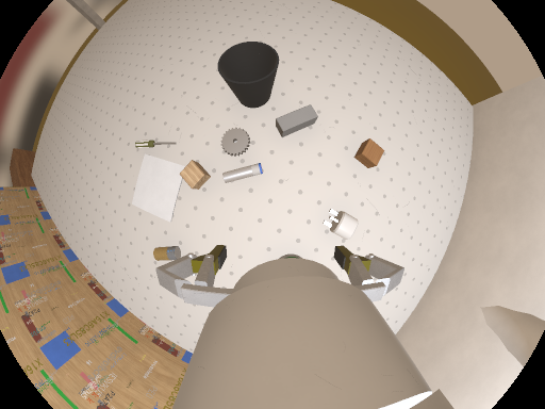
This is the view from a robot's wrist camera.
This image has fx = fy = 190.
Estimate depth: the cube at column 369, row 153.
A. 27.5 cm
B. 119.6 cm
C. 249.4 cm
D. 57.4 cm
A
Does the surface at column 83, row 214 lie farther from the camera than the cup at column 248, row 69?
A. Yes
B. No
A
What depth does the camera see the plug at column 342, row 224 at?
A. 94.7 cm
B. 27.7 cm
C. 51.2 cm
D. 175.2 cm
B
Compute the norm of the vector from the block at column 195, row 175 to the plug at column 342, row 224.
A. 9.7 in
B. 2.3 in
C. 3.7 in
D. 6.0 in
A
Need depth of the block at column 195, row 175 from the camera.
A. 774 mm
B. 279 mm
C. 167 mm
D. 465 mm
B
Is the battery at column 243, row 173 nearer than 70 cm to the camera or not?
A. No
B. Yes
B
